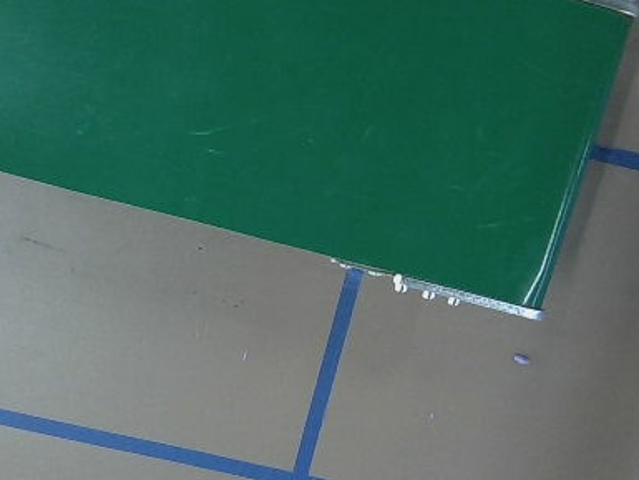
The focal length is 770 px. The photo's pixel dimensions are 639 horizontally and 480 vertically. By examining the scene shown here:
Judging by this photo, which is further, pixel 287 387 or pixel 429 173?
pixel 287 387

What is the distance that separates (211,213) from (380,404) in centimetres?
17.4

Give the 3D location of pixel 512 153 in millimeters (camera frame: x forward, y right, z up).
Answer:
(385, 95, 43)

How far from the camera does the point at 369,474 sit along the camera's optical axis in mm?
478

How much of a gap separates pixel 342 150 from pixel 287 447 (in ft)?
0.653

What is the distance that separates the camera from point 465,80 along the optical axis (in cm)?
37.8

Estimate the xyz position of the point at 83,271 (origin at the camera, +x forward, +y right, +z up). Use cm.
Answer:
(44.9, -13.9, -1.9)

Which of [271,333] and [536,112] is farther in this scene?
[271,333]

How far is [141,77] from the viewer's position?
1.210 feet

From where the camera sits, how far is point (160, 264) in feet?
1.482

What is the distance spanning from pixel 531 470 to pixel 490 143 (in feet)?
0.735

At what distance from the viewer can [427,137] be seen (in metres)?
0.381

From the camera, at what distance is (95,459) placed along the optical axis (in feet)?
1.528

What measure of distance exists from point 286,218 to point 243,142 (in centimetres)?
4.3

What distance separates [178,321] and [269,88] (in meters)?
0.160

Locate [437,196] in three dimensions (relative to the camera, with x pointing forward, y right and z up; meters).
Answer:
(0.385, 0.059, 0.021)

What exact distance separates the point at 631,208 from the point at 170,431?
31.0 cm

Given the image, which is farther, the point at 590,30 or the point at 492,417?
the point at 492,417

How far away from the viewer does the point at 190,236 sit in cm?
45.0

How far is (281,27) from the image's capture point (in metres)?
0.369

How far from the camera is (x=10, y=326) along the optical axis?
451 mm
